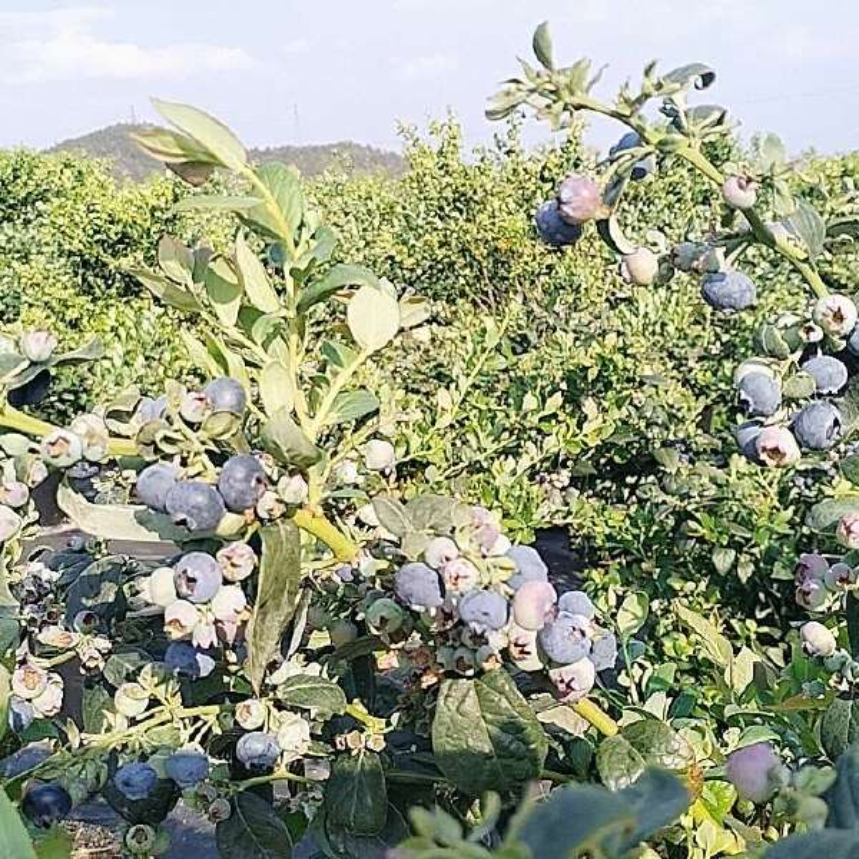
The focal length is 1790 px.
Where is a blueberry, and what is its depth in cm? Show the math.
Position in the image: (195, 506)
Edge pixels: (168, 493), (221, 517)
Size in the image = sqrt((221 - 168)^2 + (517 - 493)^2) = 58 px
Physical size: about 1.6 cm
Distance from the camera = focal length * physical size / size in the image = 1790 * 1.6 / 58 = 49.4 cm
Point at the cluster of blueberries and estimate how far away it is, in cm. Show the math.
Position in the image: (496, 612)
Edge pixels: (395, 571), (616, 657)
Size in the image = sqrt((616 - 395)^2 + (657 - 571)^2) = 237 px
Physical size: about 6.8 cm
Distance from the camera = focal length * physical size / size in the image = 1790 * 6.8 / 237 = 51.4 cm
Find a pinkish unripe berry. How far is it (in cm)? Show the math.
Position in the image: (753, 772)
Edge pixels: (749, 746), (759, 801)
Size in the image = sqrt((759 - 749)^2 + (801 - 746)^2) = 56 px
Physical size: about 1.4 cm
Distance from the camera = focal length * physical size / size in the image = 1790 * 1.4 / 56 = 44.8 cm
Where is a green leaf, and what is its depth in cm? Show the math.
Position in the image: (274, 596)
Edge pixels: (256, 690), (287, 520)
Size in the image = sqrt((287 - 256)^2 + (690 - 520)^2) = 173 px
Physical size: about 5.0 cm
Distance from the camera = focal length * physical size / size in the image = 1790 * 5.0 / 173 = 51.7 cm
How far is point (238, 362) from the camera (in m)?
0.555
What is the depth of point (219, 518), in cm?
51.0
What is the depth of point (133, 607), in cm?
65.0
